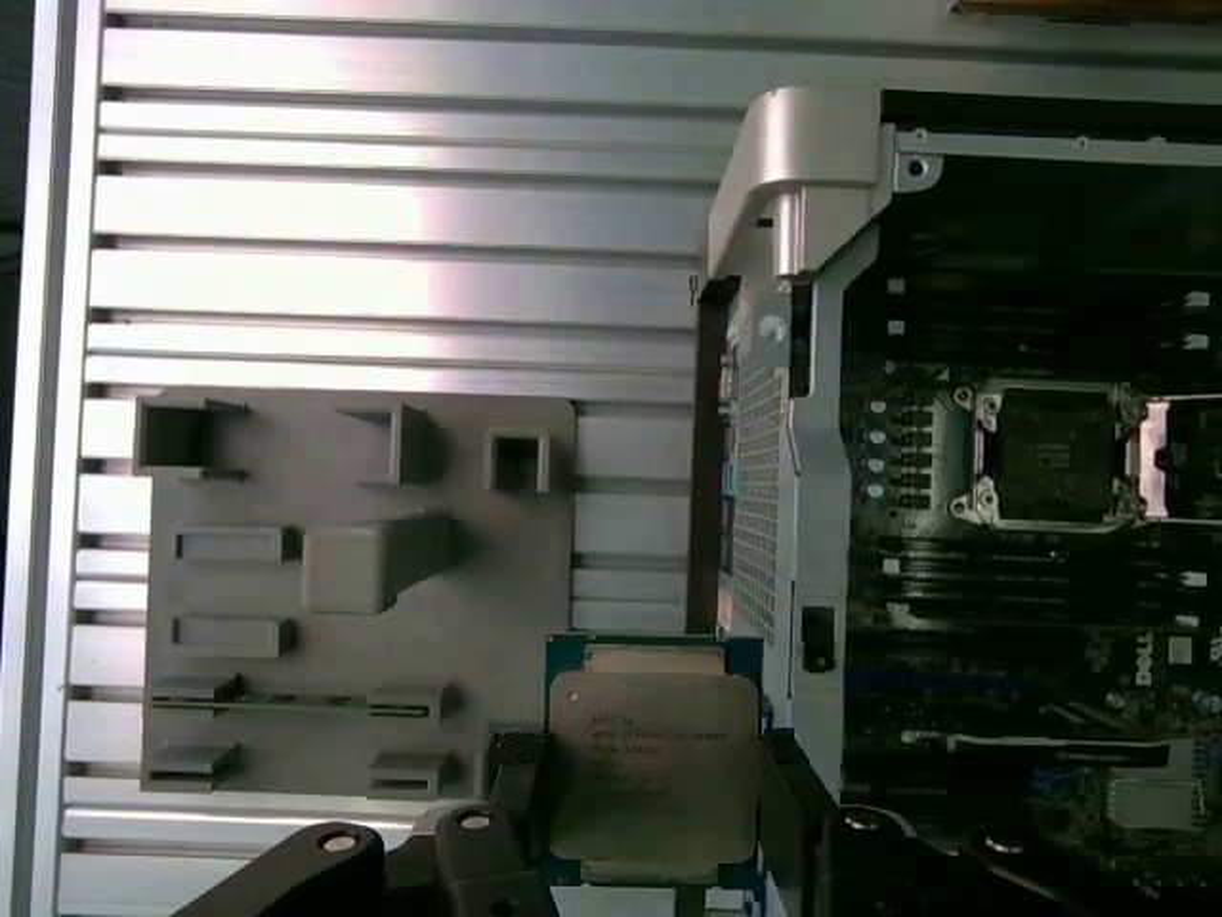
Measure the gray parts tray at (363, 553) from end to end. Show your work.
Actual size ≈ 21.6 cm
Opposite edges: (150, 591), (568, 599)
Size in the image = √((568 - 150)² + (599 - 591)²) = 418 px
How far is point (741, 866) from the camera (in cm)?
15.2
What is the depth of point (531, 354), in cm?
40.0
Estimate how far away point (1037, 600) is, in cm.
37.5
